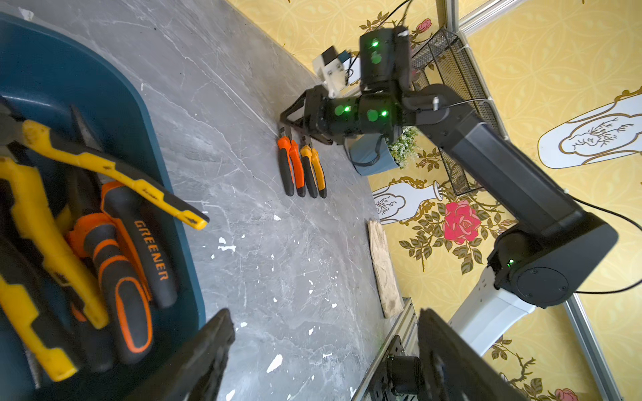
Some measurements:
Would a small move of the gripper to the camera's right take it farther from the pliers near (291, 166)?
yes

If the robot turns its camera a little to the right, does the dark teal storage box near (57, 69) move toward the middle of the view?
no

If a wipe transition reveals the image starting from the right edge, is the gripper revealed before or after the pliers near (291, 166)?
before

